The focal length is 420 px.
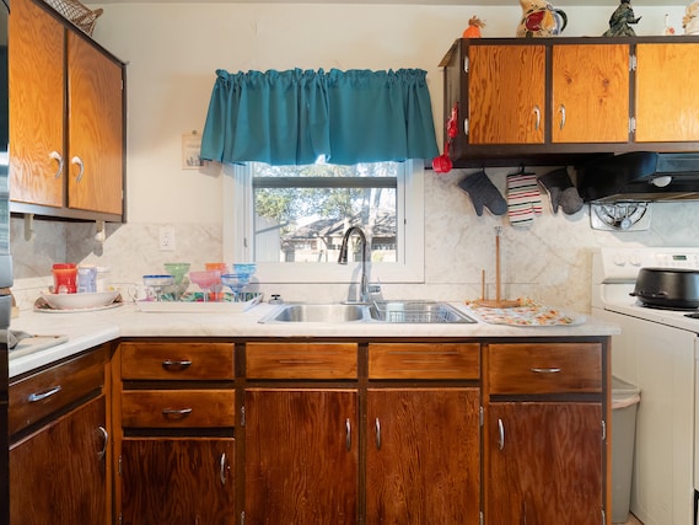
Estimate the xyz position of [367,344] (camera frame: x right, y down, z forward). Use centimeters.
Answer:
(7, 31, 154)

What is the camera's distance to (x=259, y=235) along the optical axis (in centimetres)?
224

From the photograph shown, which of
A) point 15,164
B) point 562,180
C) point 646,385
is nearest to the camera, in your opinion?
point 15,164

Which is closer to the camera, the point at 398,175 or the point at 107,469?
the point at 107,469

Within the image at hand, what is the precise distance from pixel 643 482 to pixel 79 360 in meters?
2.25

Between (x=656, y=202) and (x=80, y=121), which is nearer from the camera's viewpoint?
(x=80, y=121)

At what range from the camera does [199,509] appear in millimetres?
1522

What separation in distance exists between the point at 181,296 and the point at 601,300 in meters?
2.06

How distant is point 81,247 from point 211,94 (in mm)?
1067

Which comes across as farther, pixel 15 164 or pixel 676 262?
pixel 676 262

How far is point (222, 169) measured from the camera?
2.19 m

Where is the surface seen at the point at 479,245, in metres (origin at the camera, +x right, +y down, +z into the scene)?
(0.68, -0.09, 2.18)

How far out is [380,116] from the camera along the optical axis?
2.05 meters

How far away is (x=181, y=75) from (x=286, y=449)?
6.25 feet

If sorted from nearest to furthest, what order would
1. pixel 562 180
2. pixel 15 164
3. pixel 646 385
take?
pixel 15 164, pixel 646 385, pixel 562 180

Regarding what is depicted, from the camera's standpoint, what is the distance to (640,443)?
70.0 inches

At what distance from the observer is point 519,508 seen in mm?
1509

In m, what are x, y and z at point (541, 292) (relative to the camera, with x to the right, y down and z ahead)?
(1.01, 0.16, 2.18)

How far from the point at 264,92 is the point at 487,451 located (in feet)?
6.13

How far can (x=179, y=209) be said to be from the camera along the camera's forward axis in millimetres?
2208

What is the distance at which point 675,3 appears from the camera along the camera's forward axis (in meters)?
2.16

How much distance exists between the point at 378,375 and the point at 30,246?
69.3 inches

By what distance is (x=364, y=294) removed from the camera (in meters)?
2.10
